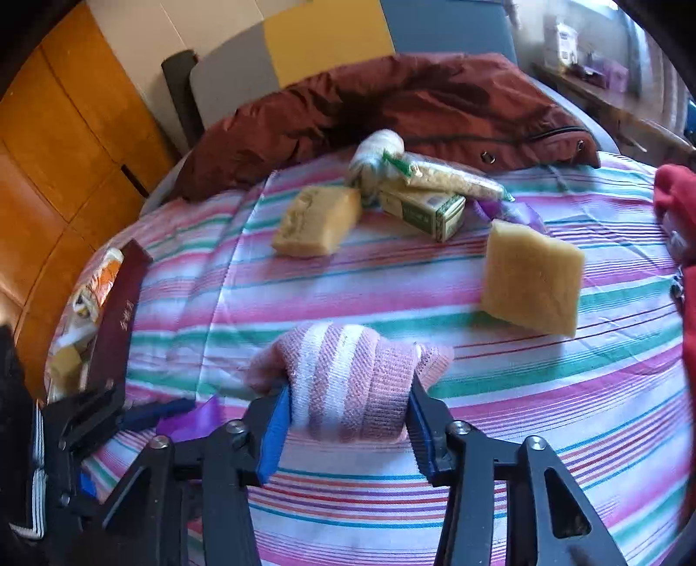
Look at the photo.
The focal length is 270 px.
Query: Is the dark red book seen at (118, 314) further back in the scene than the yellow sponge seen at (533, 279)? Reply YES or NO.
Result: YES
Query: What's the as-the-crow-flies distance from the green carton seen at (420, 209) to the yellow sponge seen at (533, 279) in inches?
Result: 4.0 in
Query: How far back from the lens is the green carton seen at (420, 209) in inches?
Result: 7.5 in
